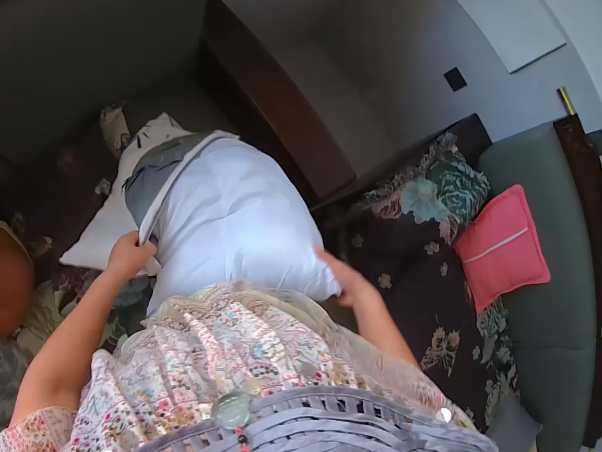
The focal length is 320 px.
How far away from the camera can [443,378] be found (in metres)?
1.094

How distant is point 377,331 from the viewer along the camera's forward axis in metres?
0.456

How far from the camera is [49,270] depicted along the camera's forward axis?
0.632 meters

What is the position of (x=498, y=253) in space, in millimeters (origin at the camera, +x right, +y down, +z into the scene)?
(720, 71, 993)

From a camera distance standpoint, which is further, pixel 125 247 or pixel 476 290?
pixel 476 290

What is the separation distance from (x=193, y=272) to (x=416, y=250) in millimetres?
780

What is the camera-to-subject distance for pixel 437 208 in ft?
3.019

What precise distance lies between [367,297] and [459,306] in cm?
86.2

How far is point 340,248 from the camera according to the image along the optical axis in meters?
1.077

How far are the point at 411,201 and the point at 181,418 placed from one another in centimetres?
85.3

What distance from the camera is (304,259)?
50.4cm

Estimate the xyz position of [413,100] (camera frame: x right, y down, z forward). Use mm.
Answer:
(521, -557, 1297)

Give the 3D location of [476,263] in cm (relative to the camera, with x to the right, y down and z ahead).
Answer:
(64.8, 11.2, 104.1)

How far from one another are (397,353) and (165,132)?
2.478 feet

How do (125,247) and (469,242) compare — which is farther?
(469,242)

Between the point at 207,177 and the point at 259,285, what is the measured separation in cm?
22.2

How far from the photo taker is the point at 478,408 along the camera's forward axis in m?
1.200

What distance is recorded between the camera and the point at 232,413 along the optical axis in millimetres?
179

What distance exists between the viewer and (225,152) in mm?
615

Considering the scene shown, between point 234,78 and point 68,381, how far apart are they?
0.798 meters
